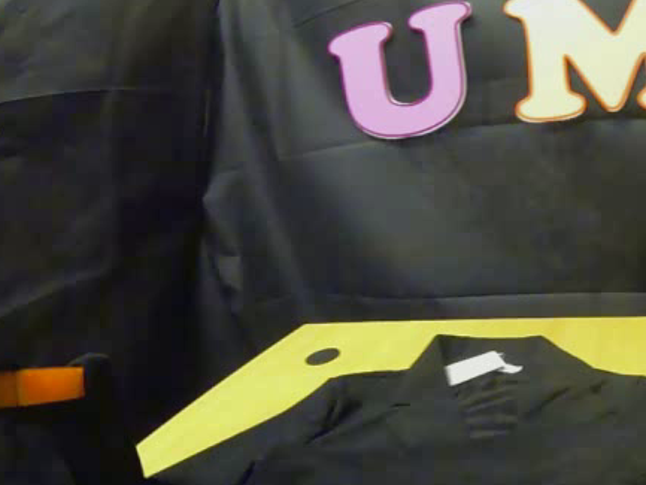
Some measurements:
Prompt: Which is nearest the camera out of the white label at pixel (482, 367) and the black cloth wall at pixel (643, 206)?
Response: The white label

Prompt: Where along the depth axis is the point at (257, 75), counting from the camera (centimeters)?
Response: 113.2 cm

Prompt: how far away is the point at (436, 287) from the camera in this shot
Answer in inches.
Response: 38.3 in

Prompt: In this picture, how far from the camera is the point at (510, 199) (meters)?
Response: 0.859 m

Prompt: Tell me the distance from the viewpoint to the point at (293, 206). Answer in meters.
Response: 1.130 m

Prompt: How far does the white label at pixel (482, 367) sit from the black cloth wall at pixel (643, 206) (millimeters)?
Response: 467 mm

